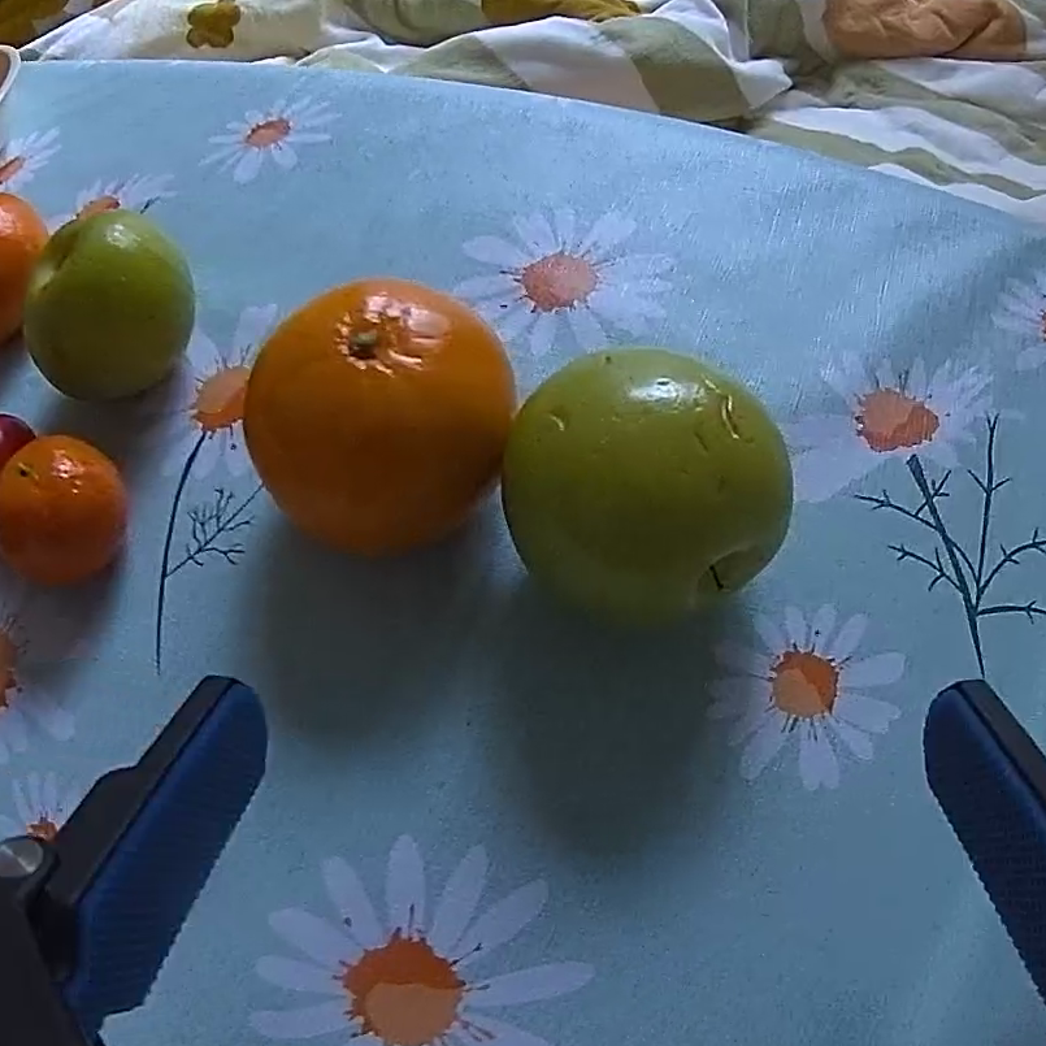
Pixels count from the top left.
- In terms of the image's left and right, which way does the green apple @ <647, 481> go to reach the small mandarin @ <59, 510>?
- left
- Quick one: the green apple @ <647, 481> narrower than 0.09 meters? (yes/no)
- yes
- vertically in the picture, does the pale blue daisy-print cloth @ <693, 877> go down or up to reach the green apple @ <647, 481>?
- up
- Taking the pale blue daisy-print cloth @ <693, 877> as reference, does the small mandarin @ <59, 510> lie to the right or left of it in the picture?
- left
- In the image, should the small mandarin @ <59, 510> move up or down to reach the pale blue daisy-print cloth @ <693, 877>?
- down
